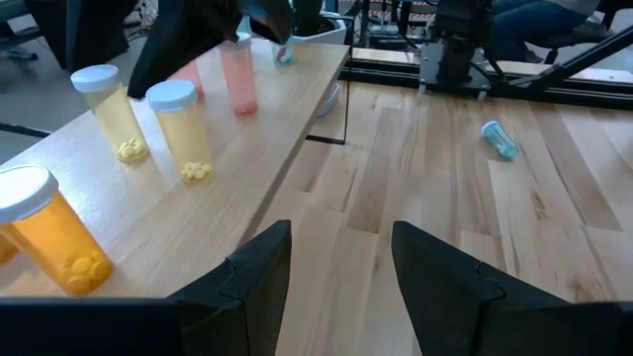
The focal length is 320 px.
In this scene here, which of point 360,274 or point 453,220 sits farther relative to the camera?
point 453,220

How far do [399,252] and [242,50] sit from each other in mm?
205

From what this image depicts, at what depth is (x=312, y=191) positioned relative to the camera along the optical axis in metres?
0.409

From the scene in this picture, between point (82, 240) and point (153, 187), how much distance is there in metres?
0.067

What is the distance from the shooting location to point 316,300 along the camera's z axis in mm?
299

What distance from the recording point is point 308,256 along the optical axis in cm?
33.6

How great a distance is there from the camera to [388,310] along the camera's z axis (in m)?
0.292

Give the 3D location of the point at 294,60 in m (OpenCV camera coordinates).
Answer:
(-0.027, -0.134, 0.358)

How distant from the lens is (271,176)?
213 millimetres

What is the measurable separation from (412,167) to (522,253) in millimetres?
167

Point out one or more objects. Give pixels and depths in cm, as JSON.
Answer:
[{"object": "table", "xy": [341, 232], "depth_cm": 35.9}]

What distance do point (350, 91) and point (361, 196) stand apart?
28.4cm

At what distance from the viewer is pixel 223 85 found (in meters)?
0.313

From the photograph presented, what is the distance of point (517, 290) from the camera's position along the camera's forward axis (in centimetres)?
6.3

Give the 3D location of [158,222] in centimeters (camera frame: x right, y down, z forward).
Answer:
(-9.1, 2.4, 18.2)

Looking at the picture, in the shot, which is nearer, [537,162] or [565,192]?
[565,192]

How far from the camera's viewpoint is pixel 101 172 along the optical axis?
0.217 m

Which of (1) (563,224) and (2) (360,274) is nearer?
(2) (360,274)
